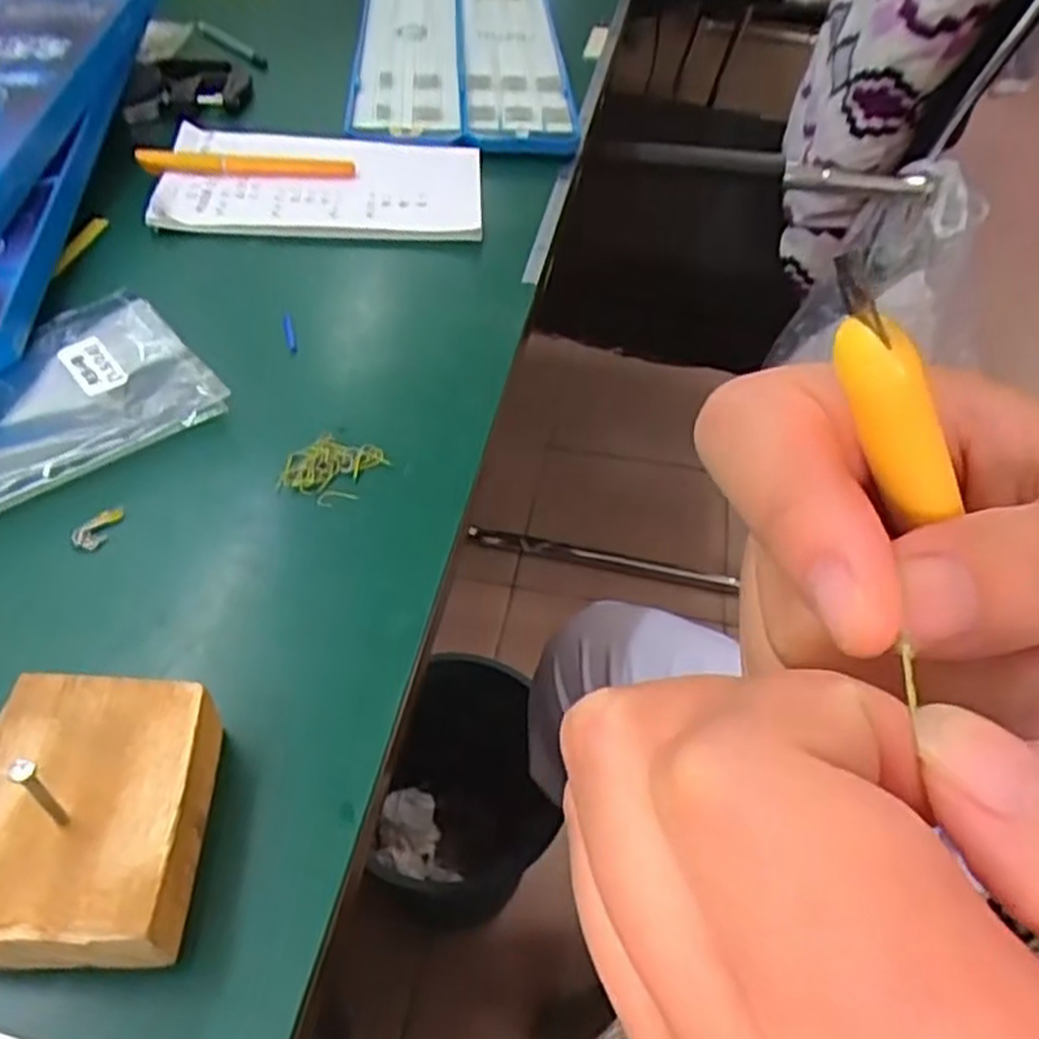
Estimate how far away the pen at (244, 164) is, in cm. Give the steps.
Edge pixels: (135, 160), (356, 167)
True size across the view: about 15.4 cm
Apparent size = sqrt((356 - 135)^2 + (167 - 160)^2) = 221 px
Focal length: about 820 px
Distance from the camera = focal length * true size / apparent size = 820 * 15.4 / 221 = 57.1 cm
